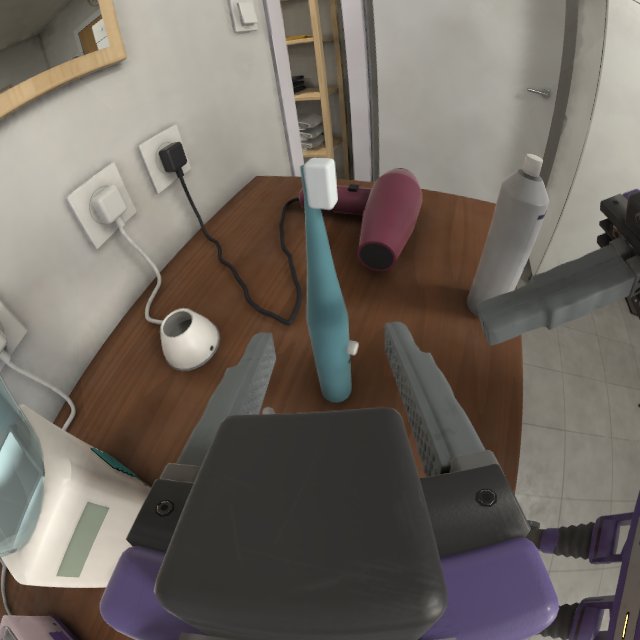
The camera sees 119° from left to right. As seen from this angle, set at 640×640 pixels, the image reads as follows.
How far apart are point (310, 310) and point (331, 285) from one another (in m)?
0.025

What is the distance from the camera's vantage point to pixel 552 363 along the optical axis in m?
1.172

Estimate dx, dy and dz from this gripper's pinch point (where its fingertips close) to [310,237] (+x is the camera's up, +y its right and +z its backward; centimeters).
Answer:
(5.3, -1.0, 1.8)

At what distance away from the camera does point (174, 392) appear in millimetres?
304

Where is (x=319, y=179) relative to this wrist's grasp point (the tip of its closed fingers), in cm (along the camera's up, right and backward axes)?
(7.2, -0.5, 4.6)

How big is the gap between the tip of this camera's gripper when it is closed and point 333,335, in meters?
0.032

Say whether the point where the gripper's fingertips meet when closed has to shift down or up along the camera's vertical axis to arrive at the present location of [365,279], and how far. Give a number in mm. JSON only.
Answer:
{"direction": "up", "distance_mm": 62}

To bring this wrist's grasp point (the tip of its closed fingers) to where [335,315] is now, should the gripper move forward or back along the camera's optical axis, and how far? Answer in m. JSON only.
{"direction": "forward", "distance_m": 0.021}

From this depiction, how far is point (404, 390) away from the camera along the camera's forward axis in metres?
0.118

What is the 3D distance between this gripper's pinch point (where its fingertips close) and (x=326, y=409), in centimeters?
13.2

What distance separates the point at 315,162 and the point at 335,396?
20.3cm

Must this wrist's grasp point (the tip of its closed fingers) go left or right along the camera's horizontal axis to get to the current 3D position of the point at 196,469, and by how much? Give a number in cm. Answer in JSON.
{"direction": "left", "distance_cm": 3.9}

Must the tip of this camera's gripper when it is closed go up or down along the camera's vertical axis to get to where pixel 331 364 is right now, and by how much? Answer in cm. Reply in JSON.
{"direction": "down", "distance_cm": 2.1}

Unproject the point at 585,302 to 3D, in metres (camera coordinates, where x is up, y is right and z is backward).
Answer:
(0.009, 0.140, -0.120)

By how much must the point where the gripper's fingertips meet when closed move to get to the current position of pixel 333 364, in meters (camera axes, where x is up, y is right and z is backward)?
(-0.021, 0.005, -0.059)

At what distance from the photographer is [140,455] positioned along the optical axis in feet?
0.847

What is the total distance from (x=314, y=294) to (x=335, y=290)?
12mm

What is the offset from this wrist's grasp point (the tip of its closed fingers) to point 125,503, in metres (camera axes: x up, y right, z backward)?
(-0.128, -0.153, -0.004)

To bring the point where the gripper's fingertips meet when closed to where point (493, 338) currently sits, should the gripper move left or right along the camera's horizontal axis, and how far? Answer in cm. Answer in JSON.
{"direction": "right", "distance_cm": 8.9}

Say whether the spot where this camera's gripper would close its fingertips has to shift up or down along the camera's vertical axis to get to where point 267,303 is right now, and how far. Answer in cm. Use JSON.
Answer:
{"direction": "up", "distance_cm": 3.2}
